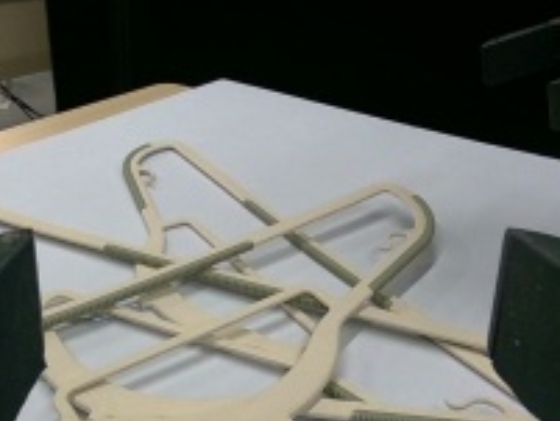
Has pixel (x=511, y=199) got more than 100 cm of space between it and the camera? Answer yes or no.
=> No.
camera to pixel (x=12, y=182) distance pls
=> 46.7 cm.
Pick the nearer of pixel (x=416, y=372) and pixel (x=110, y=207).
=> Pixel (x=416, y=372).
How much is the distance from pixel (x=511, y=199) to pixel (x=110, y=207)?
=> 31.5 cm.
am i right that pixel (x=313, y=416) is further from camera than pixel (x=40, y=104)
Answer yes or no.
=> No.
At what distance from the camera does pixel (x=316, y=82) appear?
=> 126.5 cm.
